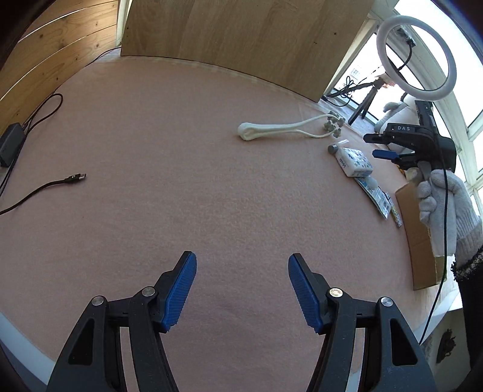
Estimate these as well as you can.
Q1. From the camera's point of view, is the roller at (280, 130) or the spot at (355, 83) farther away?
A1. The spot at (355, 83)

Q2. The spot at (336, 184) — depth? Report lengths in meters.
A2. About 0.274 meters

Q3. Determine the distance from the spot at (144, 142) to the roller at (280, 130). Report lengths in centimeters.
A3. About 19.1 centimeters

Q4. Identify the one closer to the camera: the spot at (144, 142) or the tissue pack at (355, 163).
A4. The spot at (144, 142)

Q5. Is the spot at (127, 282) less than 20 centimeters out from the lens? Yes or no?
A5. Yes

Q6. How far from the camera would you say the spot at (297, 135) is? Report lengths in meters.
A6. About 0.298 meters

